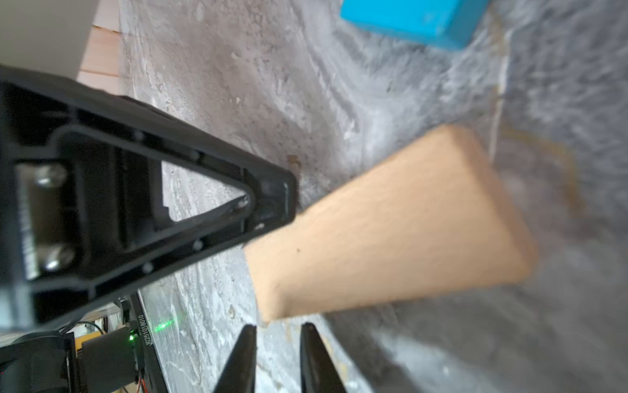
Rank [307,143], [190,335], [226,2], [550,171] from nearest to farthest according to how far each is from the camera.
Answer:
[550,171] < [307,143] < [226,2] < [190,335]

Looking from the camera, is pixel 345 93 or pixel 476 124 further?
pixel 345 93

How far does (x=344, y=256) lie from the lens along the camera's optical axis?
7.7 cm

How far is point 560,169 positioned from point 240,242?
0.273 ft

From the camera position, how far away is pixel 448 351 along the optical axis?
0.247ft

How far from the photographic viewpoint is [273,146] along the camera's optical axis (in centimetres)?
11.7

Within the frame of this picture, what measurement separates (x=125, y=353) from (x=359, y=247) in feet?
1.110

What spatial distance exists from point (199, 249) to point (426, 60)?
0.280 feet

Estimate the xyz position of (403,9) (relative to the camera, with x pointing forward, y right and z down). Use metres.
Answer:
(0.060, 0.019, -0.038)

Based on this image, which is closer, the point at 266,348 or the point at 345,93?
the point at 345,93

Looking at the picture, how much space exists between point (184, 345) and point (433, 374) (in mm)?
219

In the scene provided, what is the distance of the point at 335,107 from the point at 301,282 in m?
0.056

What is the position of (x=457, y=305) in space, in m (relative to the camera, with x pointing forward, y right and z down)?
(0.073, 0.035, 0.025)

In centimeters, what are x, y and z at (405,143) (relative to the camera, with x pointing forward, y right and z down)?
(7.7, 2.5, -1.4)

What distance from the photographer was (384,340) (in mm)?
88

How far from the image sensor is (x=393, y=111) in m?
0.078

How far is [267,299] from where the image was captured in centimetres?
10.5

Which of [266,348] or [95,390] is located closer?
[266,348]

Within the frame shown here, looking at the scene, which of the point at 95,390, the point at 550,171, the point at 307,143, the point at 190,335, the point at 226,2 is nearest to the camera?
the point at 550,171

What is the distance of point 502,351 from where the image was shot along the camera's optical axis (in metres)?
0.067

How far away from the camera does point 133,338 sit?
0.960ft

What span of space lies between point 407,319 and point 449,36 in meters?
0.068

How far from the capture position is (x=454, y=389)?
0.248 feet
